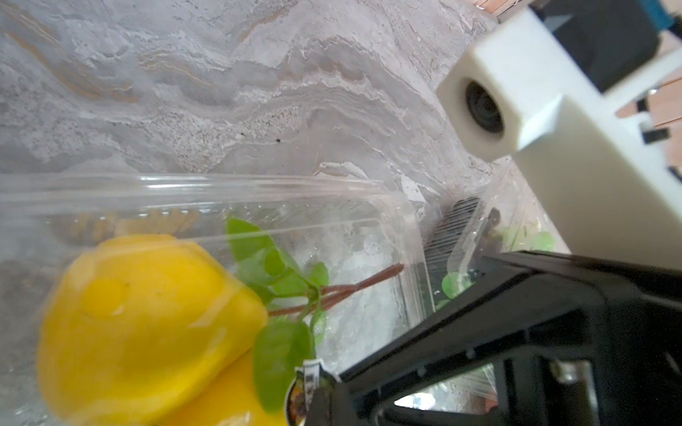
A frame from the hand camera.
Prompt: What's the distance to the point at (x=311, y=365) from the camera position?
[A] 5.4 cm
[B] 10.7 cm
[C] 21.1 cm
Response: [B] 10.7 cm

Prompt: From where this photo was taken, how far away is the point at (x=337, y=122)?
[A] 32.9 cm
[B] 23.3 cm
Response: [B] 23.3 cm

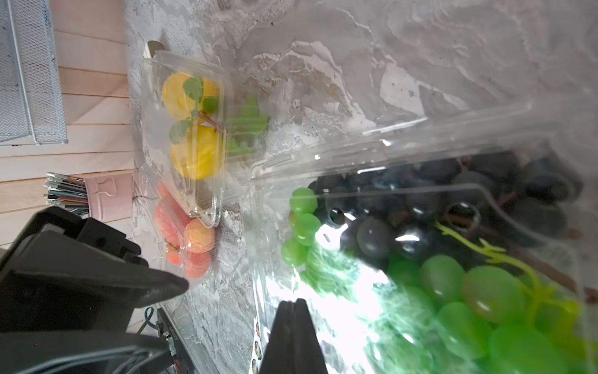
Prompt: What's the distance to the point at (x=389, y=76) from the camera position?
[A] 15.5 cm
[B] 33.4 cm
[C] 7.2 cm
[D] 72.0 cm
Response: [A] 15.5 cm

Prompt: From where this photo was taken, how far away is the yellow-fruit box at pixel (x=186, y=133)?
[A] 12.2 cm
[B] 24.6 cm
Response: [B] 24.6 cm

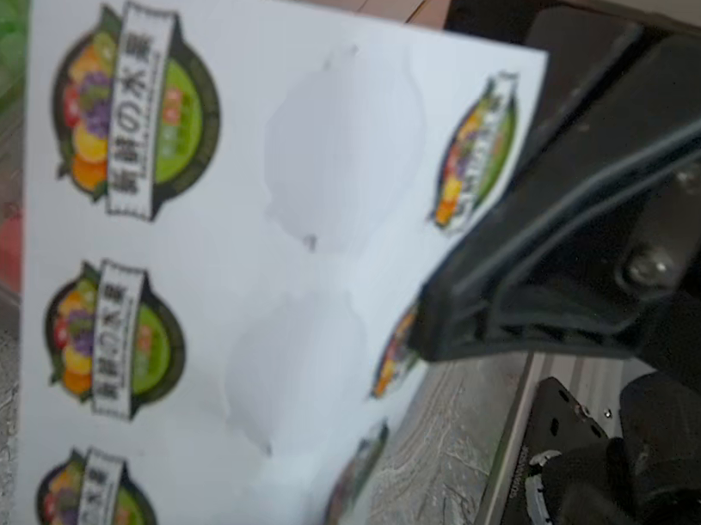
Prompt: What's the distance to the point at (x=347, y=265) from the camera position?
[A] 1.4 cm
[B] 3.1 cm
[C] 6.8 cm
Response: [C] 6.8 cm

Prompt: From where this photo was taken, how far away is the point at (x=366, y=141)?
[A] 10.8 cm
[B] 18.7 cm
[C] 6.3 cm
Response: [C] 6.3 cm

